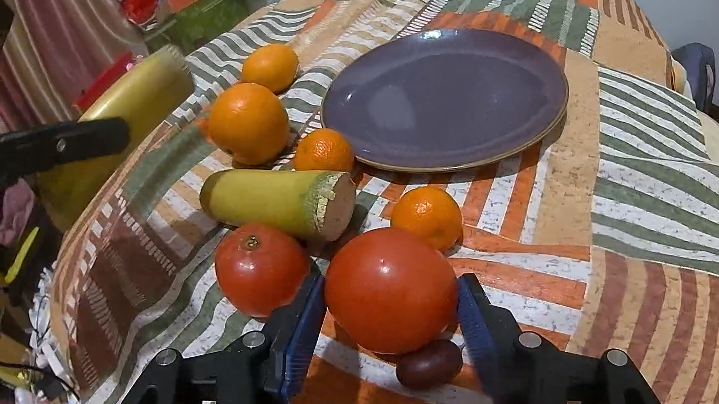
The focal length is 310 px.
Query: how wide the red tomato at column 391, row 288 is? (in millimetres) Digits only.
Result: 44
Query: checking depth order, the patterned cloth at column 614, row 232 or the red tomato at column 391, row 288 nearer the camera?
Result: red tomato
Query: The smaller orange at column 429, row 212 vs the plate, which is nearer the lens?
Result: smaller orange
